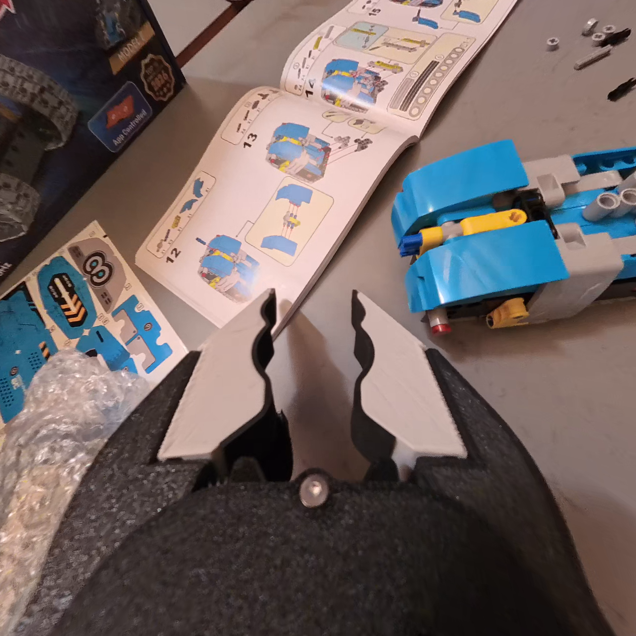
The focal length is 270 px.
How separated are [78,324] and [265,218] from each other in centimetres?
15.3

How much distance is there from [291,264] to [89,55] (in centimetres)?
20.9

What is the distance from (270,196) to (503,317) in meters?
0.15

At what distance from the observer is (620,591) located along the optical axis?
106mm

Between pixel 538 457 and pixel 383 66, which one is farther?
pixel 383 66

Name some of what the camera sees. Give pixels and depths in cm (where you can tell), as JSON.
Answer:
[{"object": "open booklet", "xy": [275, 192], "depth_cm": 17.9}, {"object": "blue model", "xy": [482, 261], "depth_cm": 10.0}, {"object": "grey table", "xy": [518, 427]}]

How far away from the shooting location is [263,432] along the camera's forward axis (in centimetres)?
7.1

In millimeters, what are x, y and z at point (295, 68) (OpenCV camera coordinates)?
(-18, -198, 212)

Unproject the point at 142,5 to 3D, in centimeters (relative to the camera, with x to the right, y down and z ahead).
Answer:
(-12.9, -23.0, 19.6)

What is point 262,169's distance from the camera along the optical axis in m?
0.18

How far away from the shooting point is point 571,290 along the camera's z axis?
0.341 ft

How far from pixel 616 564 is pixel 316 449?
13.0 centimetres

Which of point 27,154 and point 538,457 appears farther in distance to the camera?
point 27,154

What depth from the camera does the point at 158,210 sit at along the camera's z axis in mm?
209

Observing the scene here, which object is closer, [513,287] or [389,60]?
[513,287]

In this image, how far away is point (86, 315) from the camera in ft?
0.62

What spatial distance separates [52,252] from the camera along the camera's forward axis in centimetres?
21.4

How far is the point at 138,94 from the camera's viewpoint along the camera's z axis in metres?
0.22
